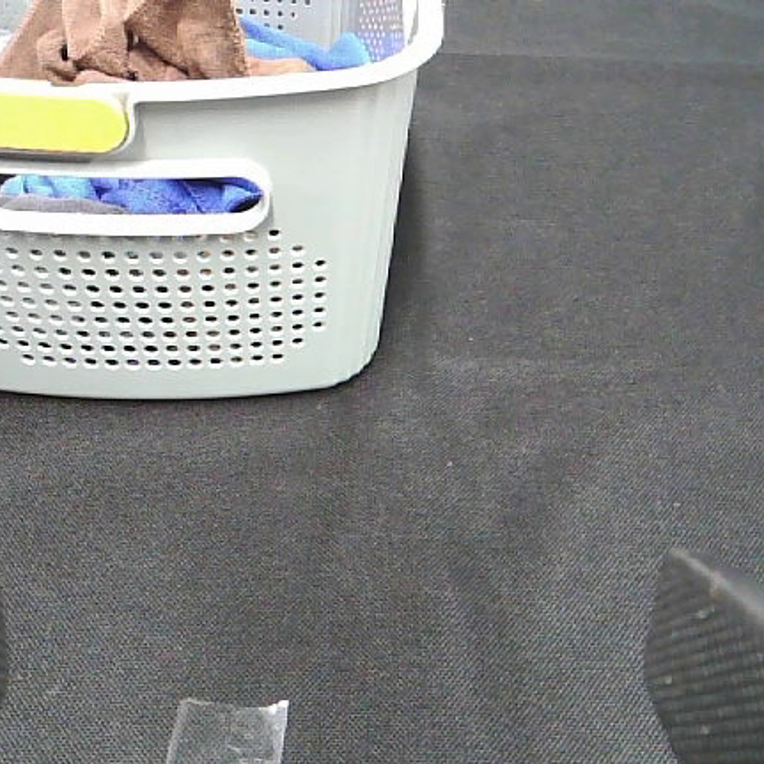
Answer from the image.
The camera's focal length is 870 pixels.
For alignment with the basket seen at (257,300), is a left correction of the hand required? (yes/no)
yes
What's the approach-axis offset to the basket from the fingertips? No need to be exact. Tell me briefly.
That'd be 30 cm.
